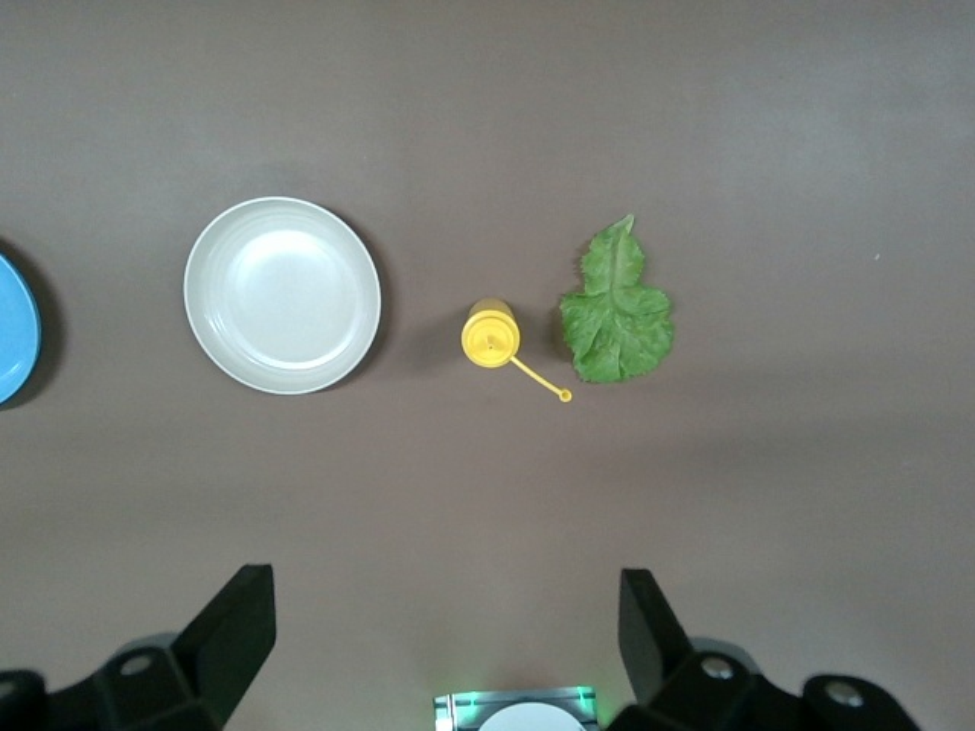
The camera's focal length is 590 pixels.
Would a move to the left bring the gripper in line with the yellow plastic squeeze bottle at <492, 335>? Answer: no
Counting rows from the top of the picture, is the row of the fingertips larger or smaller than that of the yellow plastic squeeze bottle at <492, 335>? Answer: larger
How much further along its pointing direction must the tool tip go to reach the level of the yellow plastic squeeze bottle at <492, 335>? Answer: ~313 millimeters
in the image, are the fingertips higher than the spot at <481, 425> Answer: no
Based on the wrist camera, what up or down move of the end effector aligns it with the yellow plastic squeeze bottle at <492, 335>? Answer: up: 49 millimeters
